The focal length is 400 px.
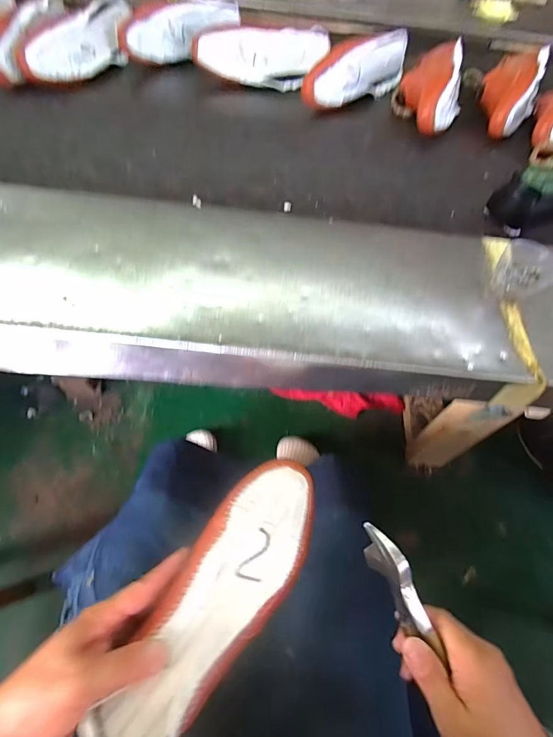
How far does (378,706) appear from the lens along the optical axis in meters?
0.404

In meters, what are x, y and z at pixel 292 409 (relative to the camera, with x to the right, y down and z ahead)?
(0.046, 0.117, 1.152)

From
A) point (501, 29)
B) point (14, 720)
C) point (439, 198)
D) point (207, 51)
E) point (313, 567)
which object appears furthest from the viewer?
point (501, 29)

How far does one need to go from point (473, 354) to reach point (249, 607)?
343 millimetres

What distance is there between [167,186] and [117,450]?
2.396 feet

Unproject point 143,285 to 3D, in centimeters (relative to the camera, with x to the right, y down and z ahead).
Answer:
(-15.4, -9.6, 46.0)

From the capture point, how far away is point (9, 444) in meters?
1.064

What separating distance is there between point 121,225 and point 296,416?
2.516 feet

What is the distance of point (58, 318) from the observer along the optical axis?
0.440 meters

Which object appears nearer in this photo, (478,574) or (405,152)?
(405,152)

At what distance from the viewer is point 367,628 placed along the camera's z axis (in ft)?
1.443

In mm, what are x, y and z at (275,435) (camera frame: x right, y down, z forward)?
(-3, 192, 1142)

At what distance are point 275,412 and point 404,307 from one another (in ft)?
2.360

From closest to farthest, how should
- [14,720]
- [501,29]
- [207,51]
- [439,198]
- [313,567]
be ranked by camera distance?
[14,720] < [313,567] < [439,198] < [207,51] < [501,29]

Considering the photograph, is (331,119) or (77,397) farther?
(77,397)

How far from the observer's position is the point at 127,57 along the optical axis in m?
0.787

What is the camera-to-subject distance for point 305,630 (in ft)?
1.476

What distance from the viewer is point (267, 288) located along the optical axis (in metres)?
0.479

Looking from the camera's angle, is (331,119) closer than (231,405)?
Yes

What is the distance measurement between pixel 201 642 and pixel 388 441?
864mm

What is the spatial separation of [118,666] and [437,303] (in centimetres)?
46.4

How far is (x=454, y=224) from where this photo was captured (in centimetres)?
60.5

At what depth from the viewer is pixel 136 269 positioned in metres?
0.471
